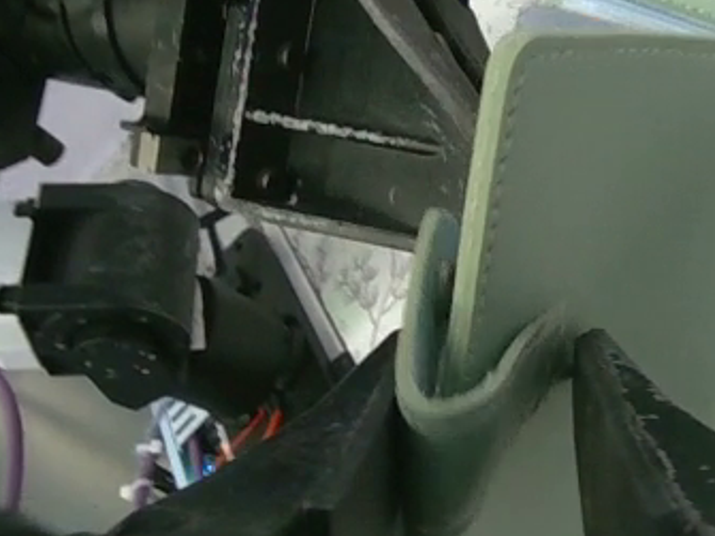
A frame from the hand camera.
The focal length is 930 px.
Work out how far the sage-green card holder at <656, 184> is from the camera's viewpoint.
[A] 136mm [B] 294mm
A
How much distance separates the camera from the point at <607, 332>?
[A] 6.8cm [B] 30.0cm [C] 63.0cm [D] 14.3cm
D
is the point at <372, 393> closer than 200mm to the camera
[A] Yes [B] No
A
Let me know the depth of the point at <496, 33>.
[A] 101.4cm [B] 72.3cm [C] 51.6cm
C
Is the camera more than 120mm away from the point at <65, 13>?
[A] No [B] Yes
B
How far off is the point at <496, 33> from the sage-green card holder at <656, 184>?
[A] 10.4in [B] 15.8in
B
